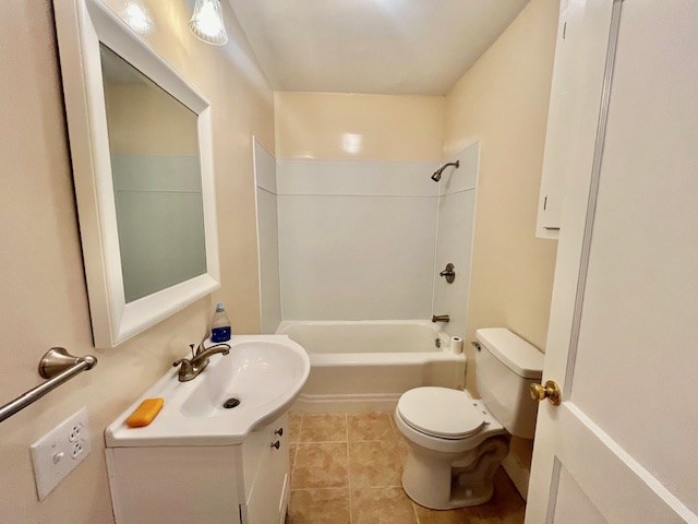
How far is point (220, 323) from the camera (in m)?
1.188
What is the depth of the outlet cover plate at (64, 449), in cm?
55.4
